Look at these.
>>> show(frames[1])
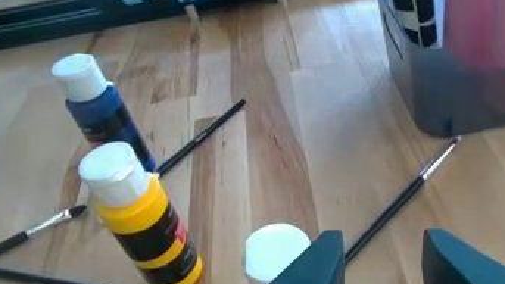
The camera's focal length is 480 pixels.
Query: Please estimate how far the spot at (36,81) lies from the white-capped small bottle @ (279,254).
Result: 18 inches.
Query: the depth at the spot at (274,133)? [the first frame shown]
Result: 15 inches.
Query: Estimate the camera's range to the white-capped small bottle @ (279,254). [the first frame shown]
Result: 7 inches.
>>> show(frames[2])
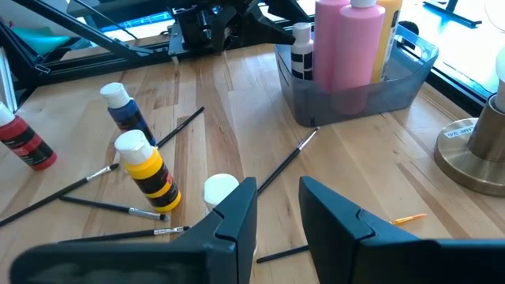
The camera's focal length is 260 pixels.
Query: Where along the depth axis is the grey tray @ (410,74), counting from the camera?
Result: 13 inches.
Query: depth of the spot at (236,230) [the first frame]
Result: 13 inches.
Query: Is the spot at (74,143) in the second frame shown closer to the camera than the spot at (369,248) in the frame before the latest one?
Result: No.
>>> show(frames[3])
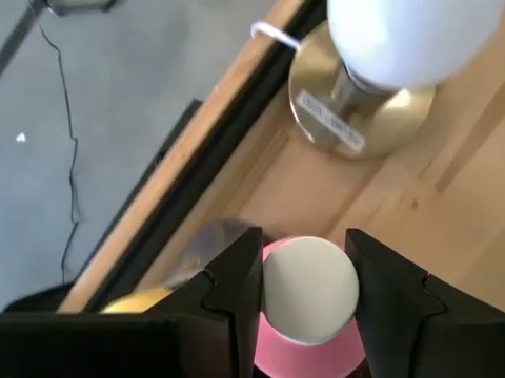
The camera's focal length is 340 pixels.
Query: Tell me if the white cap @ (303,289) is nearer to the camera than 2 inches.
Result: No.
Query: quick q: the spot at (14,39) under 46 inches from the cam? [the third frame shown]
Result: No.
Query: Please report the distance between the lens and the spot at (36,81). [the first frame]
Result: 22 inches.
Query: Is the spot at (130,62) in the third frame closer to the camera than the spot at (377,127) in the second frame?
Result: No.
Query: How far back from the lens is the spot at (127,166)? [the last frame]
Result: 50 inches.
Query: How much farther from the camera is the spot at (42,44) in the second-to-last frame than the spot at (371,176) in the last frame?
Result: 93 inches.
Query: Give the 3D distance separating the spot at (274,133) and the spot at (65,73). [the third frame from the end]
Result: 6 inches.
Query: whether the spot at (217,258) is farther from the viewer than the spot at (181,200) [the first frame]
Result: No.
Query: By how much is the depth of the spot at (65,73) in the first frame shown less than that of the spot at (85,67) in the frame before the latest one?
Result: 9 inches.
